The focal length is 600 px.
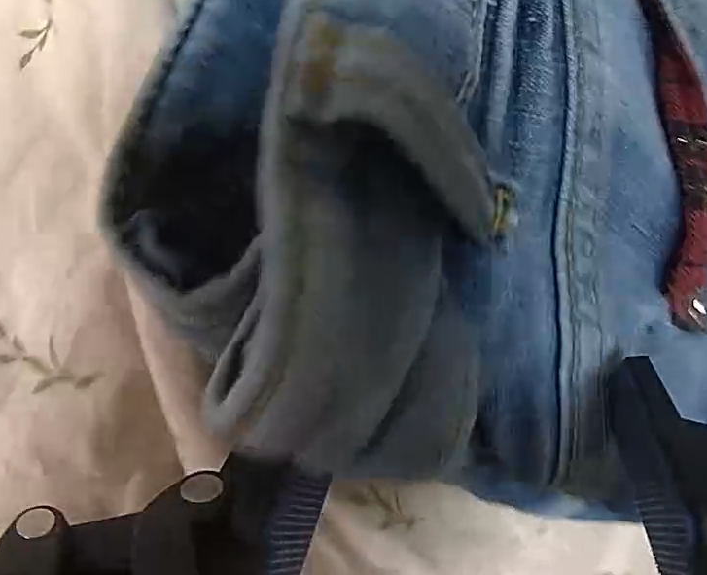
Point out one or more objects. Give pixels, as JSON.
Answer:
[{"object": "blue denim pants", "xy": [509, 161]}]

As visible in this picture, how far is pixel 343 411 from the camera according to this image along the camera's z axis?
0.285ft

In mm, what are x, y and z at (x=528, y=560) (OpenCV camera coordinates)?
(51, 89, 171)

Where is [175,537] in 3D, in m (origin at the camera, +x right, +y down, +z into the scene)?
(-0.025, 0.034, 0.073)

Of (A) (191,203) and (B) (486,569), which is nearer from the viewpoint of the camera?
(A) (191,203)

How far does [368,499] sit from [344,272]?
0.293 ft

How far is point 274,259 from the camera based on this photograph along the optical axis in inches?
3.25

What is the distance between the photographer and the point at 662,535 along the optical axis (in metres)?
0.077

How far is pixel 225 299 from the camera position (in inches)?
3.64

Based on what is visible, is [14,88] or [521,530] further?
[521,530]

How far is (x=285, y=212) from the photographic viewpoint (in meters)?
0.082

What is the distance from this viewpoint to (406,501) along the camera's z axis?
15.7cm

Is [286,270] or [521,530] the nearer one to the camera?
[286,270]

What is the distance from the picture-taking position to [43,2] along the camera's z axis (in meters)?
0.123

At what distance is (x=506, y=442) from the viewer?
10.7cm

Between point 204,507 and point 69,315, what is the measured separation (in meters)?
0.068

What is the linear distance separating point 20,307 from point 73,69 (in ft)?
0.184

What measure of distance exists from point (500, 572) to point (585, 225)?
118 millimetres
